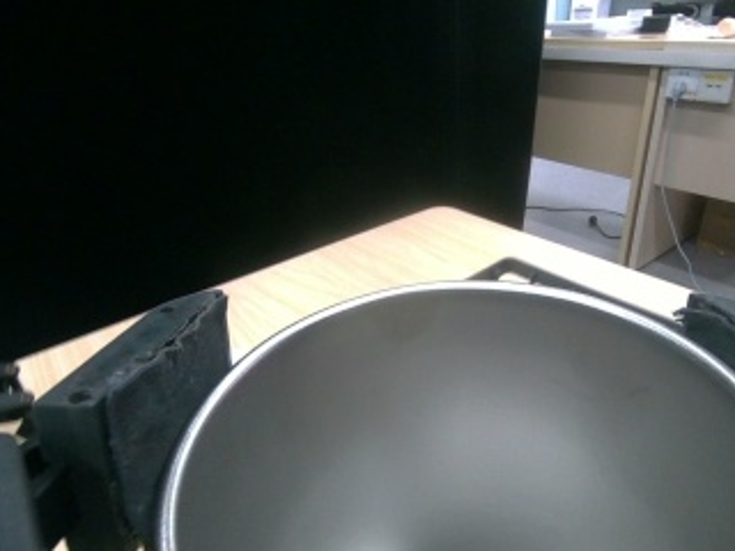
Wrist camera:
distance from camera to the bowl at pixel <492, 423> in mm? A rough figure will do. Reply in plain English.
97 mm or so.
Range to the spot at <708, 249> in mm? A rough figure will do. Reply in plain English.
That's 1748 mm.
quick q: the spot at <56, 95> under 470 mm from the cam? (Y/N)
N
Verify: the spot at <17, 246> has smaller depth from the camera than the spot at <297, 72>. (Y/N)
Y
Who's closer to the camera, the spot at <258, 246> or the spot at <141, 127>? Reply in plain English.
The spot at <141, 127>, it seems.
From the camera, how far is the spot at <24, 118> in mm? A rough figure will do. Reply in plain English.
Somewhere near 794 mm.
